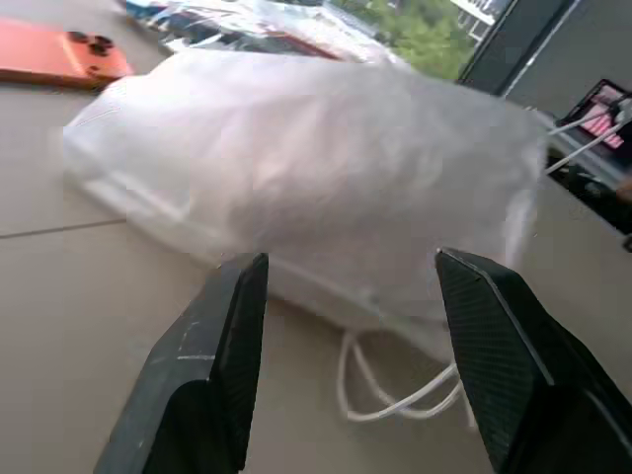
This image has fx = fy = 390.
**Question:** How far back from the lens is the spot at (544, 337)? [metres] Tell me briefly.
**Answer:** The spot at (544, 337) lies at roughly 0.06 m from the camera.

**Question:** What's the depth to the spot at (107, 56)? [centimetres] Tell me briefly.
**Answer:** Along the camera's viewing axis, the spot at (107, 56) is 34 cm out.

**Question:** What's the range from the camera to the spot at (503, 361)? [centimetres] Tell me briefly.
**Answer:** Looking through the camera, the spot at (503, 361) is about 7 cm away.

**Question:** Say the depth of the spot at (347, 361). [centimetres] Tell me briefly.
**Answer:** Measured from the camera, the spot at (347, 361) is 20 cm away.

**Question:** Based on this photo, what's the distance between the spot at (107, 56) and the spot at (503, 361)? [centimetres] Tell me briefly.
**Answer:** Measured in 3D, the distance from the spot at (107, 56) to the spot at (503, 361) is 39 cm.

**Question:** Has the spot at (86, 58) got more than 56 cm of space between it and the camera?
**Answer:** no

